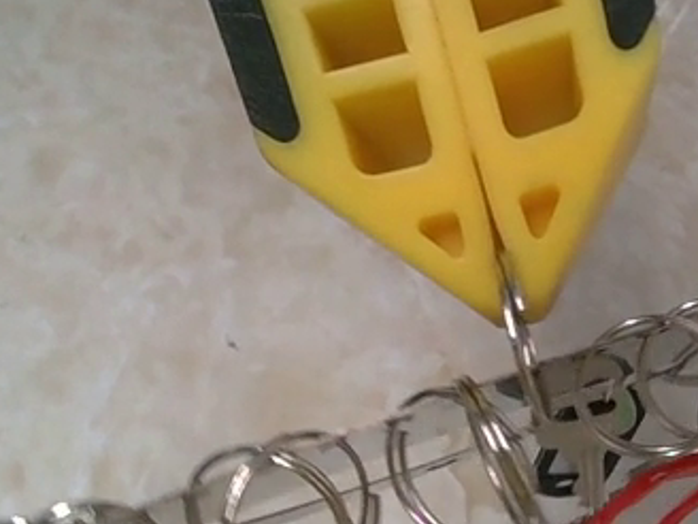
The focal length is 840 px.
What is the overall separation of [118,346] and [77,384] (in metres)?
0.024

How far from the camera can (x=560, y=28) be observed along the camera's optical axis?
9.6 centimetres

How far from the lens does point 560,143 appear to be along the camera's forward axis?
0.098 metres

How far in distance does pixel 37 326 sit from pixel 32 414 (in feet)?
0.134

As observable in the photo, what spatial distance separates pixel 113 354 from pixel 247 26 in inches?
11.67

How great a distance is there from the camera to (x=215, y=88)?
48.4 centimetres

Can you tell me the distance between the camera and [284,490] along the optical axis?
0.352 metres

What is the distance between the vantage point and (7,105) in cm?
44.6

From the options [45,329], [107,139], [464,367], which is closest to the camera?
[45,329]

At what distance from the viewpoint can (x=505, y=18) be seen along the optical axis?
0.342 feet

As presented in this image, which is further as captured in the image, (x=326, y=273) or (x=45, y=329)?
(x=326, y=273)

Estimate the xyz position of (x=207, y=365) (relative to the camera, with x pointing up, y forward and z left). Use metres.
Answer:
(-0.046, 0.382, 0.061)

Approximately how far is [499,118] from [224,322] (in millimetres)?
309

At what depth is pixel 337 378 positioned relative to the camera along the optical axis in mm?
390

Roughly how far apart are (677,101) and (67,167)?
1.315 ft

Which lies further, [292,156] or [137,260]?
[137,260]

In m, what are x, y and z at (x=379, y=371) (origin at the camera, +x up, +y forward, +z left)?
(-0.051, 0.396, -0.015)

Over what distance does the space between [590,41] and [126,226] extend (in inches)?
13.69

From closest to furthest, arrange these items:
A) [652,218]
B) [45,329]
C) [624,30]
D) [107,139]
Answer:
[624,30] → [45,329] → [107,139] → [652,218]

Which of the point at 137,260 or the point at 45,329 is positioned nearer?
the point at 45,329

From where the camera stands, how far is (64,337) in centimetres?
37.7

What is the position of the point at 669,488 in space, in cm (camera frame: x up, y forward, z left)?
(-11.0, 38.7, -15.4)

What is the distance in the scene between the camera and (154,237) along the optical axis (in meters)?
0.417
